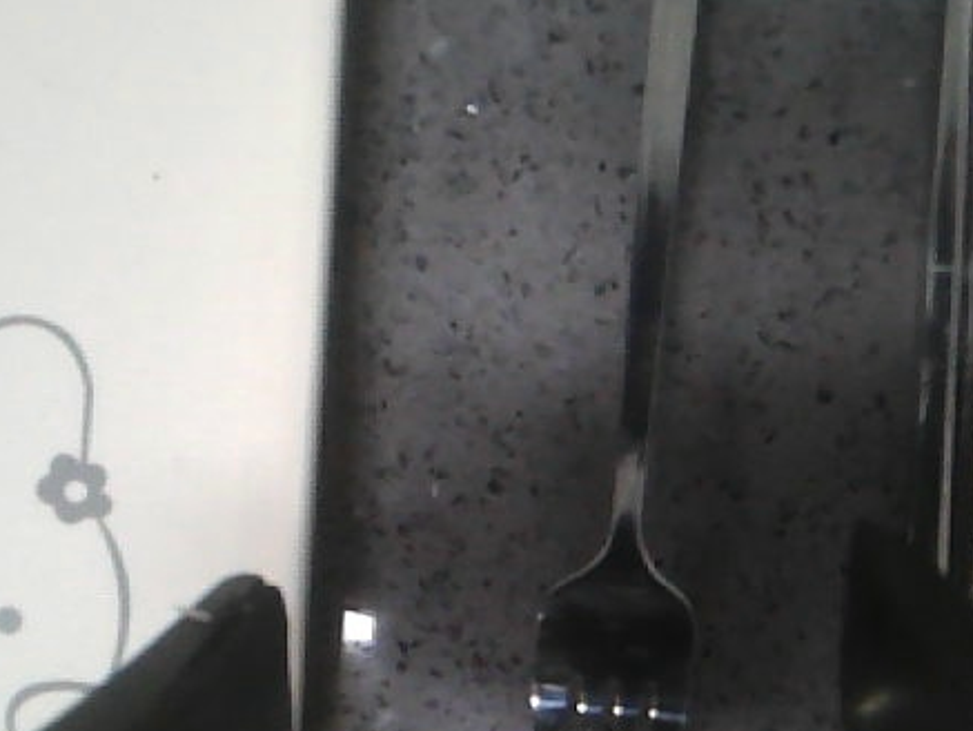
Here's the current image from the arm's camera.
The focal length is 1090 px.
For alignment with the fork near (x=615, y=645), what lateral step should the arm take?
Answer: right by 7 millimetres
How far into the scene is the fork near (x=615, y=645), counting from the camera?
A) 103 millimetres
B) 173 millimetres
Answer: B
